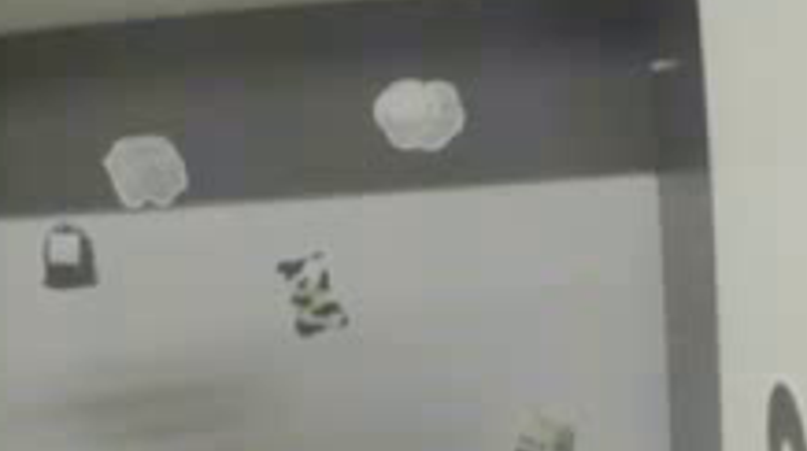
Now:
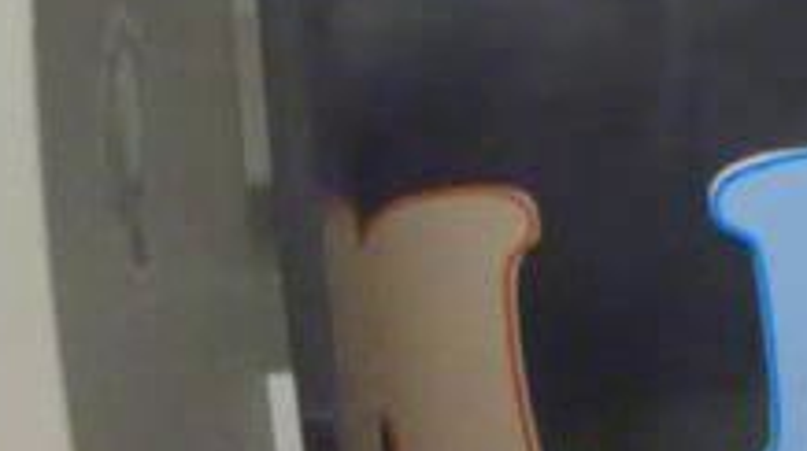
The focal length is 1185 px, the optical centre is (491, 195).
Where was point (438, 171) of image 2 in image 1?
out of view
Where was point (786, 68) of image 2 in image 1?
out of view
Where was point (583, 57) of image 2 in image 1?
out of view
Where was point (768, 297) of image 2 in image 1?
out of view
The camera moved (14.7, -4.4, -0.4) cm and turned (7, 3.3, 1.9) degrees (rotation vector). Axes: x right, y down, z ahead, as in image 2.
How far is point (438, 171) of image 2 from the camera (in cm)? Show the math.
In image 1: out of view, so can't triangulate
Depth by eye ~ 85.8 cm
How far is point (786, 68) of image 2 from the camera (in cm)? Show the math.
In image 1: out of view, so can't triangulate
Depth by eye ~ 86.3 cm
